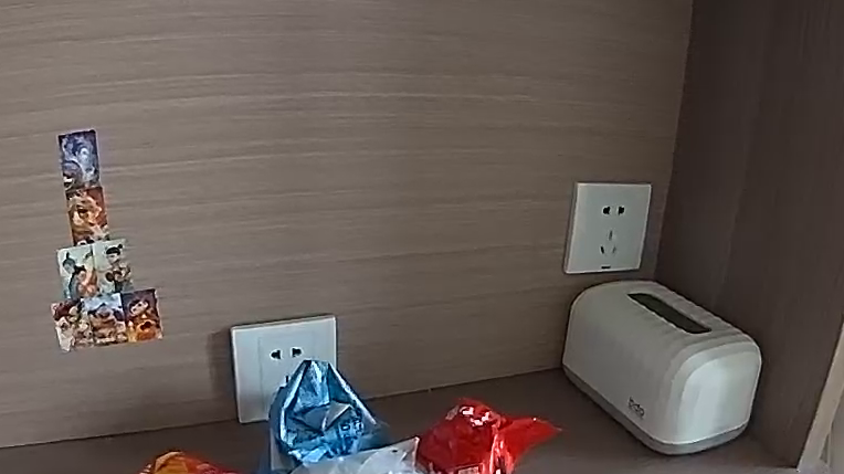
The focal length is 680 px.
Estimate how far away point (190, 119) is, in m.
0.424
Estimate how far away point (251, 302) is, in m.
0.496
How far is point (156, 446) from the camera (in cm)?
47.7
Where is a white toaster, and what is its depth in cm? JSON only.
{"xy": [658, 361], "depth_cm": 51.9}
